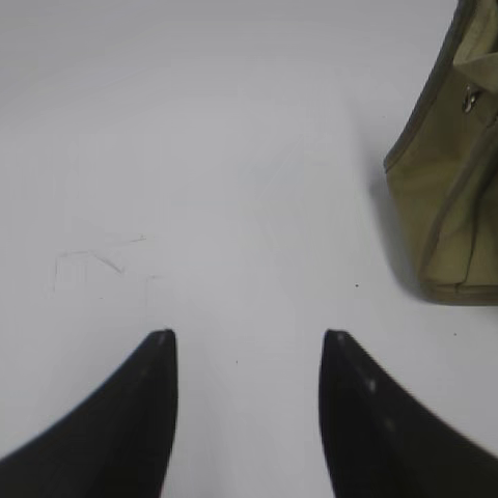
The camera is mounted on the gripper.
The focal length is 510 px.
**Question:** Straight-line distance, gripper fingertips to the yellow bag at (x=487, y=198) in centimeters? Use a full sentence.
**Answer:** From the end effector fingertips to the yellow bag at (x=487, y=198) it is 31.5 cm.

